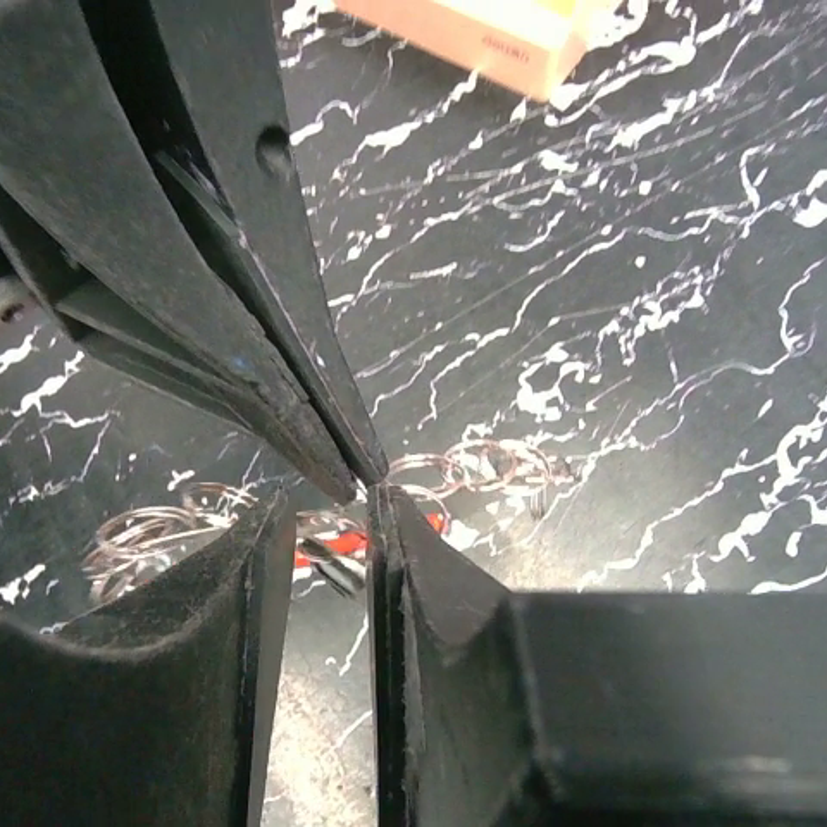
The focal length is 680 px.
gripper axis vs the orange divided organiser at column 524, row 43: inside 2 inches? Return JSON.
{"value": false}

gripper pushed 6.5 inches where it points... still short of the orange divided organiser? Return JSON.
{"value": true}

